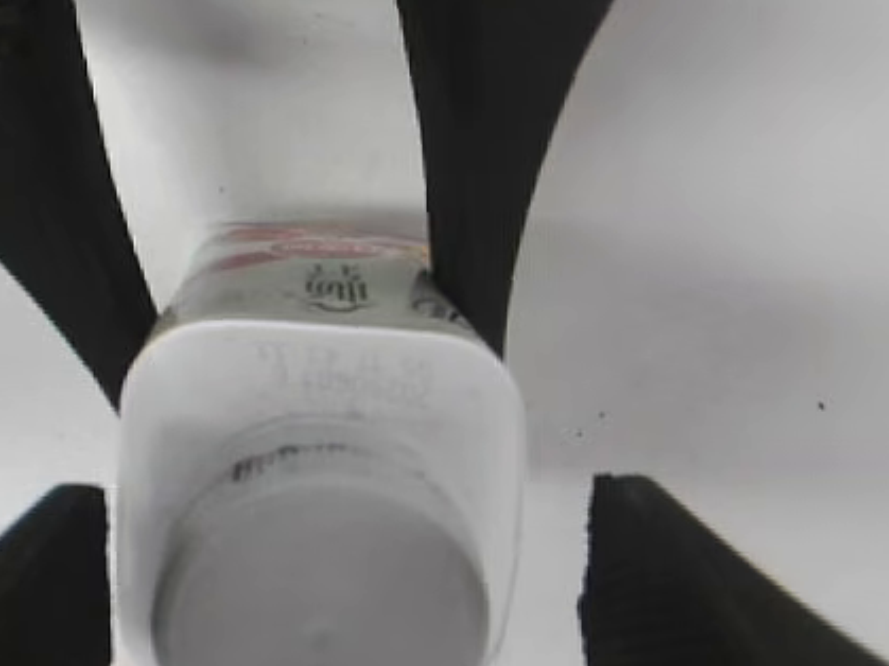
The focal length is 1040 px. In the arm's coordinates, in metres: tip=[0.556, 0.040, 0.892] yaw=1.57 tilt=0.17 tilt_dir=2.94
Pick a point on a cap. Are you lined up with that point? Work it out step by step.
Cap: at (317, 637)
Where the gripper would land: (353, 561)
Offset right in the image ~ -0.004 m
Offset up in the image ~ -0.004 m
Image right, in the arm's axes = (cos(yaw), sin(yaw)) = (cos(1.57), sin(1.57)) = (0.001, 1.000)
Image up, in the arm's axes = (-sin(yaw), cos(yaw)) = (-1.000, 0.001)
Move = offset right * image right + offset up * image up = -0.004 * (0.001, 1.000) + (-0.004) * (-1.000, 0.001) = (0.004, -0.004) m
Target = tip + move = (0.556, 0.040) + (0.004, -0.004) = (0.560, 0.036) m
Distance to move = sqrt(0.004**2 + (-0.004)**2) = 0.006 m
Lined up (within 0.02 m)? 0.006 < 0.02, so yes
